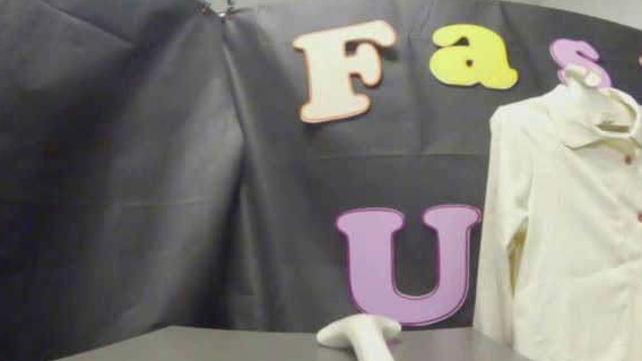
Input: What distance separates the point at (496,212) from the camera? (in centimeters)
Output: 43.0
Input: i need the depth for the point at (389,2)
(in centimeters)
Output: 97.9
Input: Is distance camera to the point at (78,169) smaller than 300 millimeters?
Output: no
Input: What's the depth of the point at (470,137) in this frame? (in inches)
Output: 31.6
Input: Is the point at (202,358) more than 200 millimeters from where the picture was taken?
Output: yes
